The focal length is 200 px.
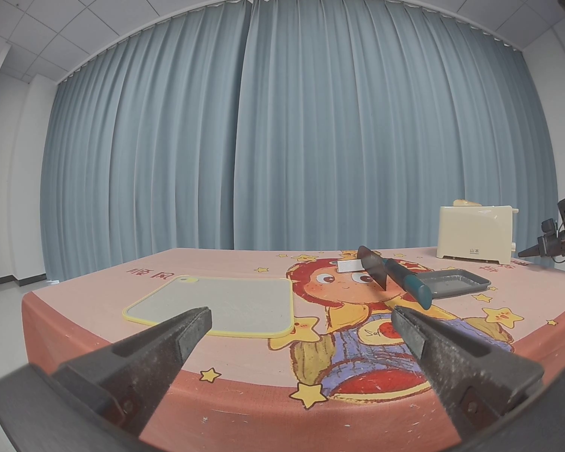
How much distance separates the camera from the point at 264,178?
117.9 cm

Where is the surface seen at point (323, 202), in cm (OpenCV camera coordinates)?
(24.4, -14.0, 115.4)

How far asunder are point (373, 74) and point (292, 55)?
0.59m

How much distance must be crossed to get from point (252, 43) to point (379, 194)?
1.43 m

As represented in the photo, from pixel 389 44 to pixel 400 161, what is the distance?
975mm

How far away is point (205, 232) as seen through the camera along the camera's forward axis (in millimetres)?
1237

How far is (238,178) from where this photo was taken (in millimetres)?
1156

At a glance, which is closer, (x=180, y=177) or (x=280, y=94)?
(x=280, y=94)

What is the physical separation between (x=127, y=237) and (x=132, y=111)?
1.06m

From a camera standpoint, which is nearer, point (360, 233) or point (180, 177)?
point (360, 233)

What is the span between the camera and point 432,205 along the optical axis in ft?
3.52

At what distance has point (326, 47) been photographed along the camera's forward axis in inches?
41.54

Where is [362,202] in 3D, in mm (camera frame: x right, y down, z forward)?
(484, -142, 1121)

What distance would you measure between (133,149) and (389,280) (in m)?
1.85

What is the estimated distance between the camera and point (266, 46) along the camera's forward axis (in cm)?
110.8

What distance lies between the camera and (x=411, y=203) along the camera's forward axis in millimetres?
1110

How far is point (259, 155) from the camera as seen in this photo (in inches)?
46.66

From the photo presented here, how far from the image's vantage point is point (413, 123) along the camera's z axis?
1.03 m

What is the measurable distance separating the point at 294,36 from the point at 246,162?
1.07 meters

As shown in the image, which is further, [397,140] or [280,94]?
[280,94]

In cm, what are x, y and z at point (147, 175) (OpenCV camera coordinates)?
(-102.6, -37.0, 129.2)
